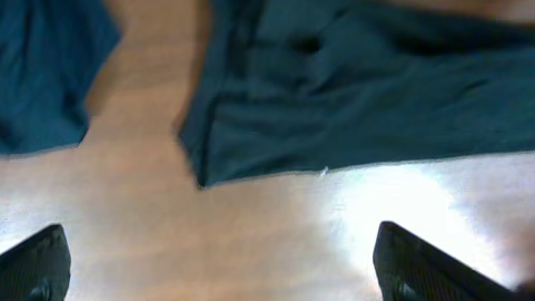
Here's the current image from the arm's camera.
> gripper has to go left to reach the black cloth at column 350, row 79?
No.
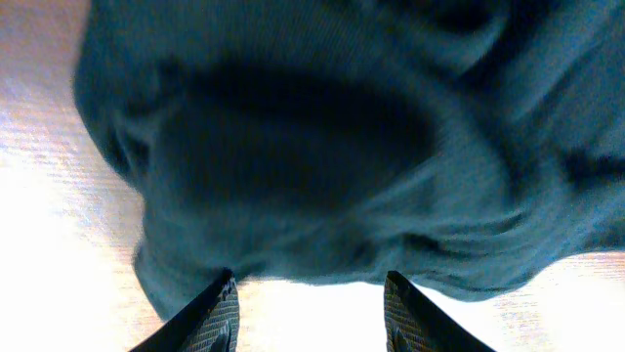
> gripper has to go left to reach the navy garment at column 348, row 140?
No.
